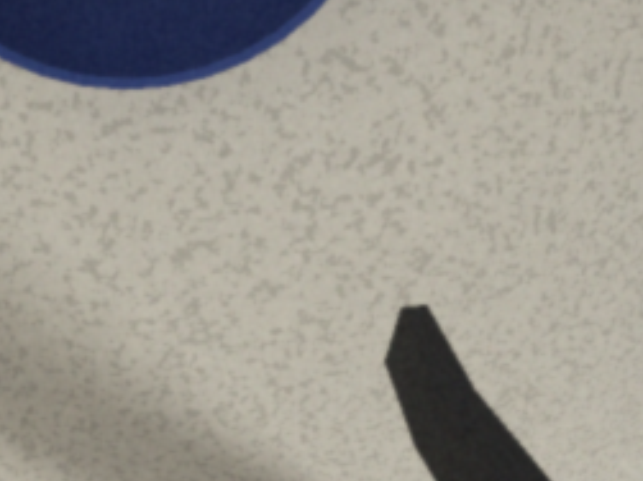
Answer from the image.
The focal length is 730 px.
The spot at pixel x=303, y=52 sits 0.207 m from the camera.
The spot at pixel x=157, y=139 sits 0.210 m from the camera.
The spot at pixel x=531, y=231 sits 0.279 m from the camera.
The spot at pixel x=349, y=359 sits 0.293 m from the camera.
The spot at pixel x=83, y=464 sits 0.294 m from the camera.
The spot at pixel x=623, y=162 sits 0.272 m from the camera.
